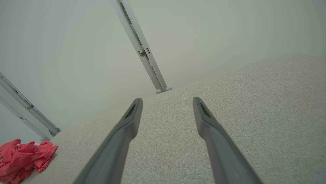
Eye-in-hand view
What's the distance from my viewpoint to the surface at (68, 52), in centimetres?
It's roughly 73.9 centimetres from the lens.
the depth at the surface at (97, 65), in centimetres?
About 76.7 centimetres.
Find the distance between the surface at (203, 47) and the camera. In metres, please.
Depth: 0.649 metres.
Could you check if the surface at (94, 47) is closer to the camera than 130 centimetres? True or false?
True
